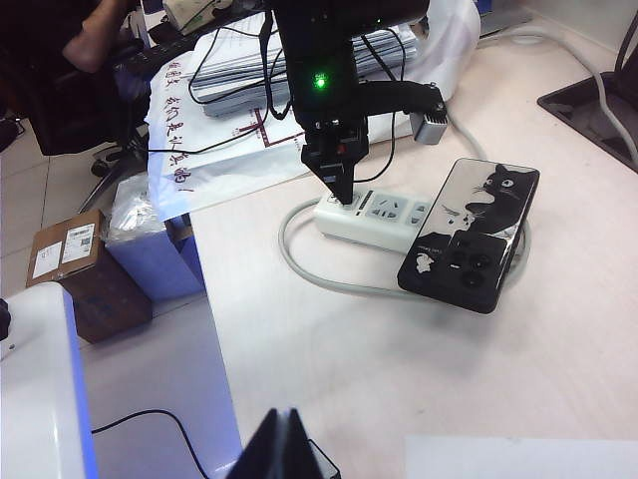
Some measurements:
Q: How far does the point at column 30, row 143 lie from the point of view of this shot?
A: ~2759 mm
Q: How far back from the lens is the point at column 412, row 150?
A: ~561 mm
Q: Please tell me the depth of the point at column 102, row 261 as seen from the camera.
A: ~1338 mm
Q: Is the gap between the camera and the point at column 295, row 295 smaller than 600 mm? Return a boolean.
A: True
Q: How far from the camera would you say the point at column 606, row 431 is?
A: ~316 mm
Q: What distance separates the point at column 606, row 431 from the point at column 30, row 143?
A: ~3224 mm
